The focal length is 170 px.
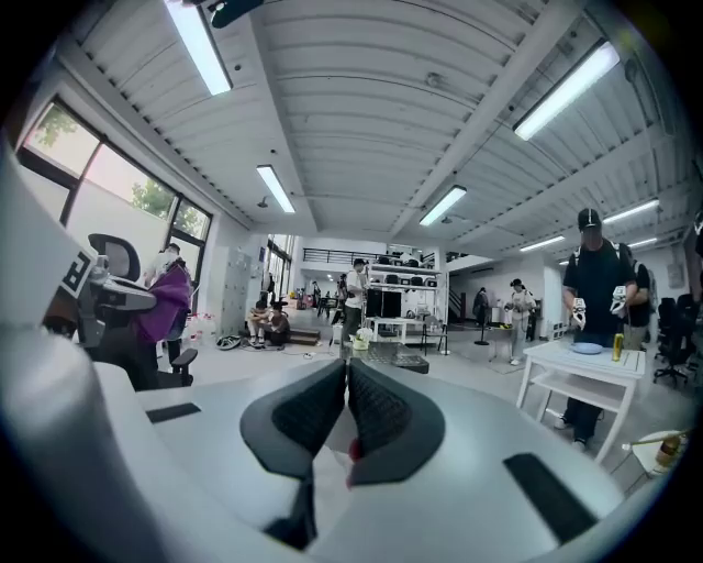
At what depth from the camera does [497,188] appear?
193.7cm

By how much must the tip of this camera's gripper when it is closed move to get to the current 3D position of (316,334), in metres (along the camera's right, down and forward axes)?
(-0.788, 1.181, 3.482)

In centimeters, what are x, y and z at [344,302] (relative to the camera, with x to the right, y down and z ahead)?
(-14.1, 40.9, 291.7)

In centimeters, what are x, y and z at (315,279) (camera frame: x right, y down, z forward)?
(-112.3, 0.0, 504.0)

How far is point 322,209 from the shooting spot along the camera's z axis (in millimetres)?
3381

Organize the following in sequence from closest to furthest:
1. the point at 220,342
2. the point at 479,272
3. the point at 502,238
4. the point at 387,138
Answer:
the point at 387,138 → the point at 220,342 → the point at 502,238 → the point at 479,272

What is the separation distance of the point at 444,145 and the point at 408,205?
1.41 meters

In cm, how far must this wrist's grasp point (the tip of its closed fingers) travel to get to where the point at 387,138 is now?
225.3

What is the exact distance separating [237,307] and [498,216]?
5857 millimetres

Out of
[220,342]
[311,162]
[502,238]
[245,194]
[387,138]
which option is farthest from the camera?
[502,238]

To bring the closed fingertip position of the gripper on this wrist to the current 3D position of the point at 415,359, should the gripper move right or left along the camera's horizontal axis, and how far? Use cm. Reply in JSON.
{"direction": "right", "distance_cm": 49.4}

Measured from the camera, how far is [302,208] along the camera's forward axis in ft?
10.38

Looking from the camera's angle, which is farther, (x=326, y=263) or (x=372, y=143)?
(x=326, y=263)

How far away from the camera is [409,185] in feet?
7.75

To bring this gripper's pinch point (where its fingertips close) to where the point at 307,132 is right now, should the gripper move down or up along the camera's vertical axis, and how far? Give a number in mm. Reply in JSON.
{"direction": "up", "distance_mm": 1753}

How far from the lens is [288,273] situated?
4.71 m

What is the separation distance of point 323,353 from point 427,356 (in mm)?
2063

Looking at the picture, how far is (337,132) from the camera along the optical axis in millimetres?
1518

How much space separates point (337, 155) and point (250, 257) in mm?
3033

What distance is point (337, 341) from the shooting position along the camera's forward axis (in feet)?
11.79

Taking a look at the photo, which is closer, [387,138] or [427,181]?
[387,138]

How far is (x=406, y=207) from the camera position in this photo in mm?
2941

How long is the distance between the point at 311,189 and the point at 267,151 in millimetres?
1014

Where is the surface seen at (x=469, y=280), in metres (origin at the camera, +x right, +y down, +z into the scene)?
(3.978, 0.037, 4.970)

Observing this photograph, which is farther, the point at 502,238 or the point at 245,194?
the point at 502,238

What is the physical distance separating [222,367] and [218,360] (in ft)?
0.96

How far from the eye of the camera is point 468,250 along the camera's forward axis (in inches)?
165.23
